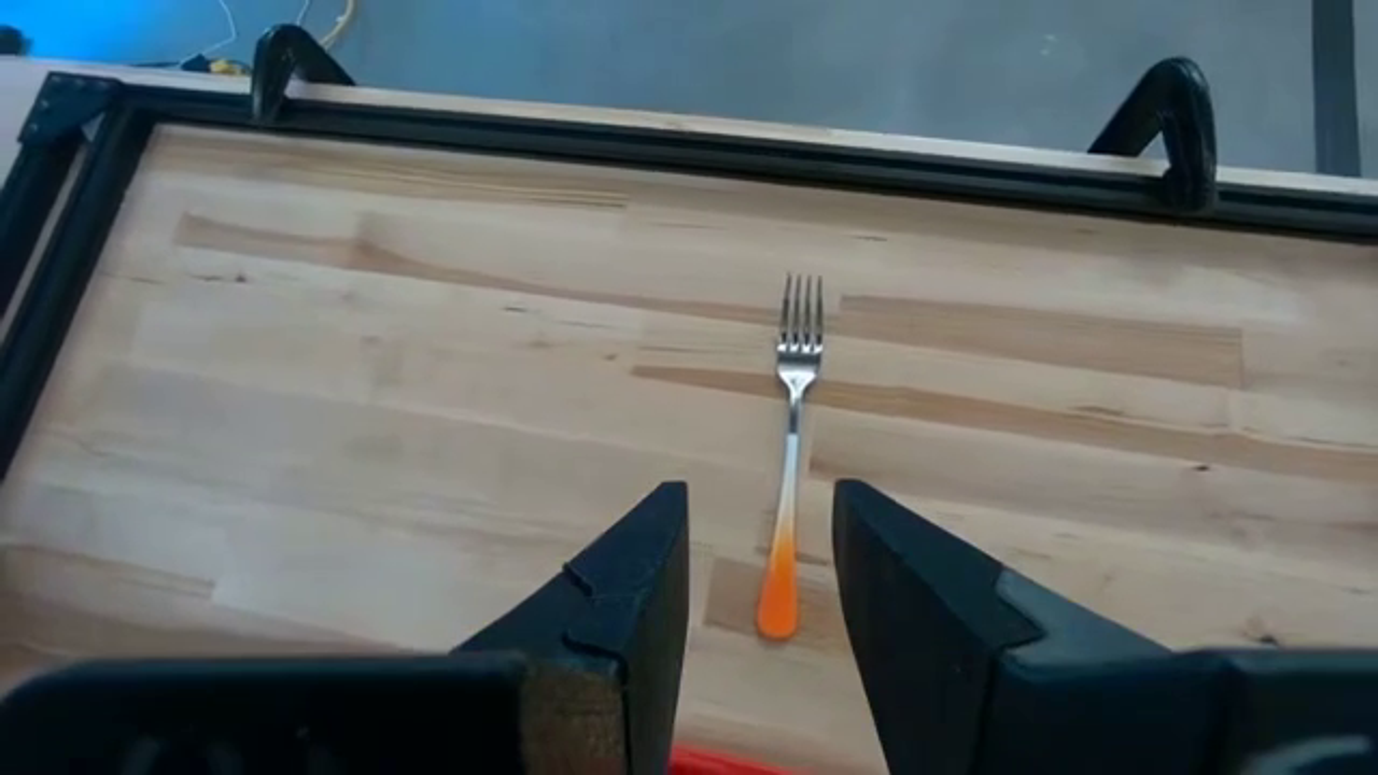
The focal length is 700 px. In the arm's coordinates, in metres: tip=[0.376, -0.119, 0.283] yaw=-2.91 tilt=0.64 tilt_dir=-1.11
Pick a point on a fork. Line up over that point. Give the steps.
Fork: at (799, 354)
Going straight down, the gripper lands at: (805, 561)
Gap right in the picture ≈ 0.001 m
Gap up in the picture ≈ 0.121 m
Picture right, in the arm's axes = (cos(yaw), sin(yaw)) = (cos(-2.91), sin(-2.91)) = (-0.973, -0.230)
Picture up, in the arm's axes = (-sin(yaw), cos(yaw)) = (0.230, -0.973)
Move = gap right * picture right + gap up * picture up = 0.001 * (-0.973, -0.230) + 0.121 * (0.230, -0.973) = (0.027, -0.118) m
Target = tip + move = (0.376, -0.119) + (0.027, -0.118) = (0.403, -0.237) m
Distance to move = sqrt(0.027^2 + (-0.118)^2) = 0.121 m
Lined up already (within 0.02 m)? 0.121 >= 0.02, so no
